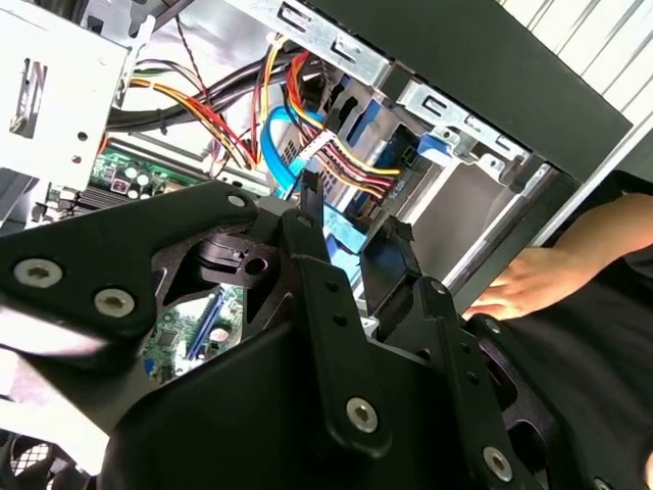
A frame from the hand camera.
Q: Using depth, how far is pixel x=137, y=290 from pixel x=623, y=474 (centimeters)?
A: 10.4
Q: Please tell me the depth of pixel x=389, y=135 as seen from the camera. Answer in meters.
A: 0.208
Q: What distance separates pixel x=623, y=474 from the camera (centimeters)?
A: 8.4
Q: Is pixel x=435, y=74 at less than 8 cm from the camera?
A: no
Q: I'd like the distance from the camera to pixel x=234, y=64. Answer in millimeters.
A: 300
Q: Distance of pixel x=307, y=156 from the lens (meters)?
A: 0.190
